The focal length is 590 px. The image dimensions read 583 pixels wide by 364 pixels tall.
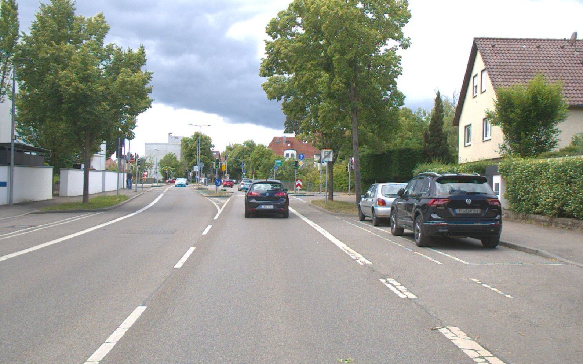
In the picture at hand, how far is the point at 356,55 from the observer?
24250 mm

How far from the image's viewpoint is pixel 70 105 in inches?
1024

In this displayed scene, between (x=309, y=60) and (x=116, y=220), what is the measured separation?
32.3 feet

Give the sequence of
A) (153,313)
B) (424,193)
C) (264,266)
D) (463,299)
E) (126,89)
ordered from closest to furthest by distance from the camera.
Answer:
(153,313) < (463,299) < (264,266) < (424,193) < (126,89)

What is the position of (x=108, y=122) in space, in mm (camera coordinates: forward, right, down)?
(25679, -7929, -2453)

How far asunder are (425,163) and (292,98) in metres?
8.01

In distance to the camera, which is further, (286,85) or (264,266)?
(286,85)

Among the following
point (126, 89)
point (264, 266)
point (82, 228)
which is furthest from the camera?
point (126, 89)

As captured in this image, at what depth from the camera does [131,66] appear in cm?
2926

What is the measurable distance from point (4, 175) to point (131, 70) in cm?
794

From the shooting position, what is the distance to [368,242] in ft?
48.3

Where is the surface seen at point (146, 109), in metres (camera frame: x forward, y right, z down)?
(27.99, -6.83, -3.26)

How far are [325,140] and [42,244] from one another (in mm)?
21874

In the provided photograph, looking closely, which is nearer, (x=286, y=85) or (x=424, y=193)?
(x=424, y=193)

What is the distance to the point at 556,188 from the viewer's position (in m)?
16.2

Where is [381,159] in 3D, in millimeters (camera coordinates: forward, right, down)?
(35295, 5365, -1286)

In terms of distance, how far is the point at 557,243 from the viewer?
13.1m

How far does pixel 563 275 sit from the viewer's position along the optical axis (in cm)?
969

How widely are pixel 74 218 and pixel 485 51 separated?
82.6 feet

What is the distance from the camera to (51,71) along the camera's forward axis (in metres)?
26.8

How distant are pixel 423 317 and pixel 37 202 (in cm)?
2670

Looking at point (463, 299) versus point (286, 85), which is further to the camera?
point (286, 85)

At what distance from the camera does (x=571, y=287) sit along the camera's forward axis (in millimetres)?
8627
